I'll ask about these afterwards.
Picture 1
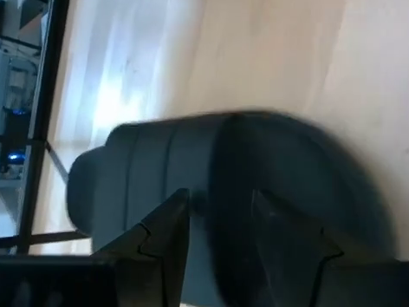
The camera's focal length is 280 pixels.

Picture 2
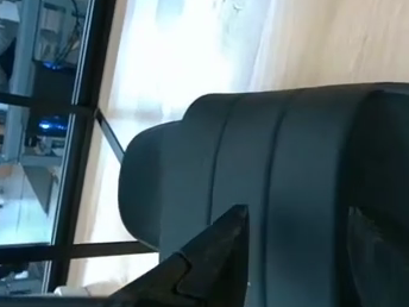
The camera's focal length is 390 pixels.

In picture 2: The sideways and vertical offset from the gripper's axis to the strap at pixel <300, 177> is 0.3 cm right and 1.3 cm up.
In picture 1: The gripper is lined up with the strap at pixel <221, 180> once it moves 0.3 cm right and 0.8 cm up.
